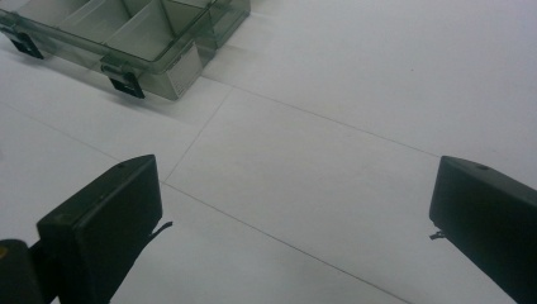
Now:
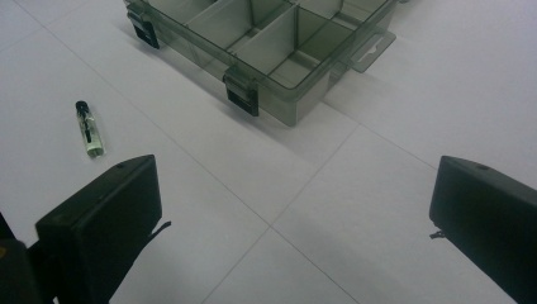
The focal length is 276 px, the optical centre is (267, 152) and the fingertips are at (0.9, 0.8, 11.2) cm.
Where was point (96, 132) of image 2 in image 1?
out of view
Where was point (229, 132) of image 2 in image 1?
[120, 117]
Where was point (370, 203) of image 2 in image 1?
[247, 145]
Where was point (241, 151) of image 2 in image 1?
[132, 130]
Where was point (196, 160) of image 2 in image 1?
[91, 146]
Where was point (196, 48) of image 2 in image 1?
[76, 49]
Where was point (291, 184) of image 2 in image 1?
[179, 145]
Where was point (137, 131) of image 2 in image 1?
[29, 134]
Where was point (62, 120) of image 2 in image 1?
out of view
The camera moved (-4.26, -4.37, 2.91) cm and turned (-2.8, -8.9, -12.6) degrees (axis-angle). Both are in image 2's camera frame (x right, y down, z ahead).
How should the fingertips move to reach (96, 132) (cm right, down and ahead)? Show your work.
Match in image 1: out of view, so can't triangulate
Estimated depth ≈ 19.7 cm
Right of the camera = (x - centre x) × depth / focal length = (96 - 267) × 19.7 / 276 = -12.2 cm
Down from the camera = (y - centre y) × depth / focal length = (132 - 152) × 19.7 / 276 = -1.4 cm
From the fingertips = (right, down, depth) - fingertips = (-12.2, -1.4, 19.7) - (0.9, 0.8, 11.2) = (-13.1, -2.2, 8.5) cm
Would the fingertips close on that exact spot? no
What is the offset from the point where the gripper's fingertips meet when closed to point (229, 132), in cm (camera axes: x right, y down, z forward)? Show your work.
Match in image 1: (120, 117)
Lens distortion: small
With the camera's turn undone = (120, 117) rotated by (2.8, 8.9, 12.6) degrees = (181, 81)
Disparity in y = 81 - 132 = -51 px
Pixels from centre = 81 - 152 = -71 px
Depth = (focal length × move down - pixels from centre × move ahead) / disparity = (276 × (-4.37) - (-71) × 2.91) / (-51) = (-1206.12 - (-206.61)) / (-51) = -999.51 / (-51) = 19.6 cm
Right of the camera = (x - centre x) × depth / focal length = (229 - 267) × 19.6 / 276 = -2.7 cm
Down from the camera = (y - centre y) × depth / focal length = (132 - 152) × 19.6 / 276 = -1.4 cm
From the fingertips = (right, down, depth) - fingertips = (-2.7, -1.4, 19.6) - (0.9, 0.8, 11.2) = (-3.6, -2.2, 8.4) cm
Would the fingertips close on that exact spot? no
